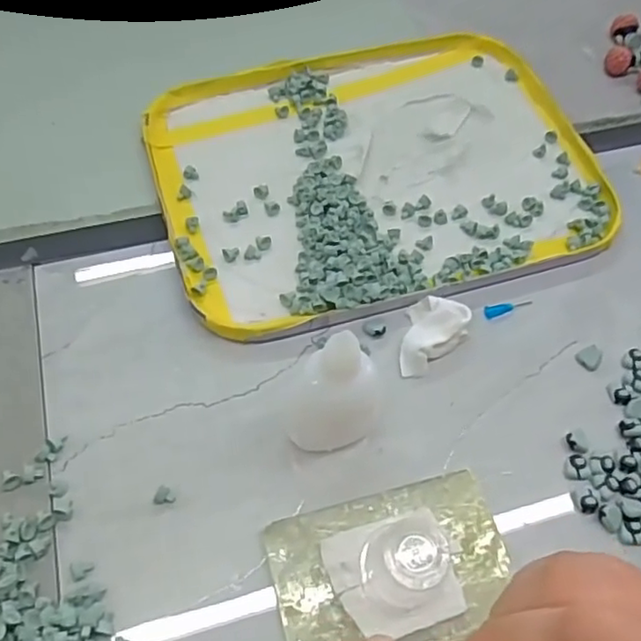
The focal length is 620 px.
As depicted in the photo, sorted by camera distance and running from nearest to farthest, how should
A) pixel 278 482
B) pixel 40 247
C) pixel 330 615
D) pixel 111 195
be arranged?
1. pixel 330 615
2. pixel 278 482
3. pixel 40 247
4. pixel 111 195

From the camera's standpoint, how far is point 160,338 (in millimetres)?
338

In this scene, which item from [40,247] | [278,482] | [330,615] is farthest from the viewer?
[40,247]

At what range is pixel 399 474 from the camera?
299mm

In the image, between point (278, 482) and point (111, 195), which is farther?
point (111, 195)

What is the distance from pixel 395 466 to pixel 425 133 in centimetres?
23.1

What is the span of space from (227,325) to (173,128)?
0.529ft

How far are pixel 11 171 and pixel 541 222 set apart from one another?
409 millimetres

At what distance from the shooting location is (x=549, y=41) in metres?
0.488

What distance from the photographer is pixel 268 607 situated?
267 millimetres

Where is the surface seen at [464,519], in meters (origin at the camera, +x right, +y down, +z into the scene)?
(0.067, 0.093, 0.288)

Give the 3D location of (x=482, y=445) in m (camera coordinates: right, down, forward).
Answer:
(0.082, 0.063, 0.311)

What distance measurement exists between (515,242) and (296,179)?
0.141 meters

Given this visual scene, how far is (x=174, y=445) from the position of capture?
0.999 feet

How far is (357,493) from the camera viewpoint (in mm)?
293

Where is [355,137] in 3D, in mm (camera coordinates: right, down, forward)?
(23, -122, 410)

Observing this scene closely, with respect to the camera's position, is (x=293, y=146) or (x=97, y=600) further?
(x=293, y=146)

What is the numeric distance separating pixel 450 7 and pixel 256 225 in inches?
11.88

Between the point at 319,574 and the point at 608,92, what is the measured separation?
0.395 meters

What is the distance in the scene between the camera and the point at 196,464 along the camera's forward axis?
0.300m

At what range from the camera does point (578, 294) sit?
366mm

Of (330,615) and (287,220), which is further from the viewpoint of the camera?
(287,220)

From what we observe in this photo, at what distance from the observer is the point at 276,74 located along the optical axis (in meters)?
0.436
